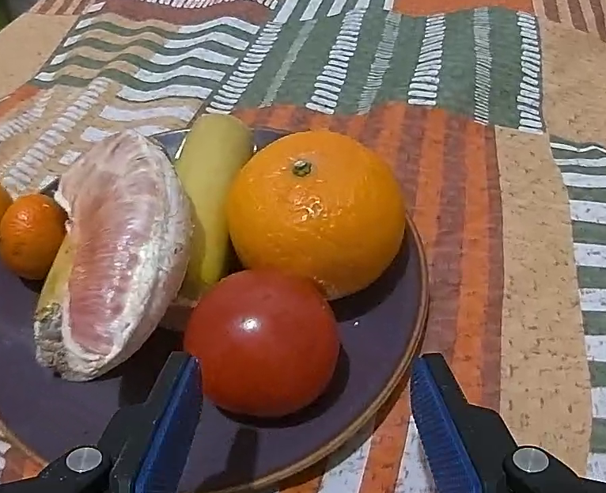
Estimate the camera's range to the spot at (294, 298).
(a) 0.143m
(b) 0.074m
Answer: (a)
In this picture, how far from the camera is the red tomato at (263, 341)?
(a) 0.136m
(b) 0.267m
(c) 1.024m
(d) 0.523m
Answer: (a)
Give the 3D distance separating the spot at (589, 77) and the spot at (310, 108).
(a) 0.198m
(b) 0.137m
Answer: (a)
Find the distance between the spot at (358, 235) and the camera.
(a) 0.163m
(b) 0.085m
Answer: (a)
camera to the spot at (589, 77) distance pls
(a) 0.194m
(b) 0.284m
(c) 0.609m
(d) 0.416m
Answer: (b)
